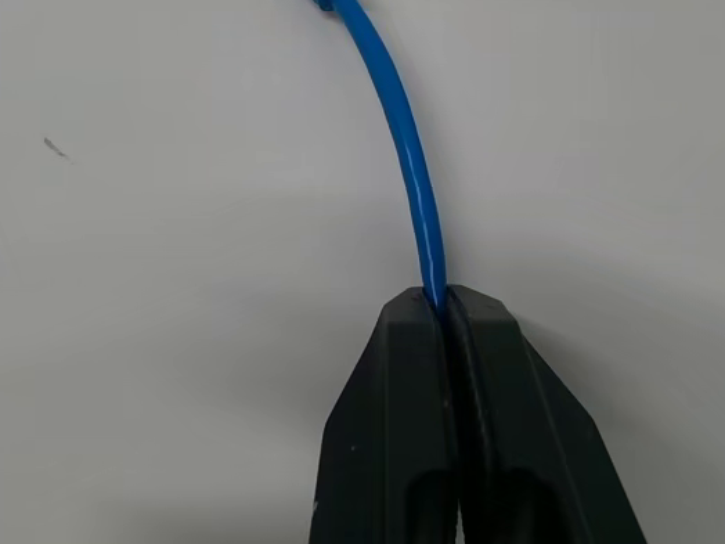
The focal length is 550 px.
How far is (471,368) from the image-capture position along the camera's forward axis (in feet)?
0.231

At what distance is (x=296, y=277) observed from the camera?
0.364 feet

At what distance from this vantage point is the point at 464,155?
11.5 cm

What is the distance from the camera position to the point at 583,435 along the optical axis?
0.063 m

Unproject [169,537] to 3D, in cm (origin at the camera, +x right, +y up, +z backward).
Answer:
(-3.5, -4.8, -10.1)

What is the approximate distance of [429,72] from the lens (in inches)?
4.83

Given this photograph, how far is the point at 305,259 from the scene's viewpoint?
0.112 m

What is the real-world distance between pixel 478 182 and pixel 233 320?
0.058 meters

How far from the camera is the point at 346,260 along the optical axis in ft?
0.363

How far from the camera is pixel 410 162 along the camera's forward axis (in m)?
0.095

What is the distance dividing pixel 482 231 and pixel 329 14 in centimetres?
6.6

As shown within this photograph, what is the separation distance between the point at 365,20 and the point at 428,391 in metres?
0.077

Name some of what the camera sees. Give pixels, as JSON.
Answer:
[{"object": "blue cable", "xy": [408, 158]}]

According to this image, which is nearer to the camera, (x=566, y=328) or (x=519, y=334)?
(x=519, y=334)

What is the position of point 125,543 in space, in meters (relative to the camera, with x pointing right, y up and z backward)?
(-0.043, -0.050, -0.102)

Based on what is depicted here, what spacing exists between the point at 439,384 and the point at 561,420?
1.5cm

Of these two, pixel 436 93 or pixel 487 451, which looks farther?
pixel 436 93
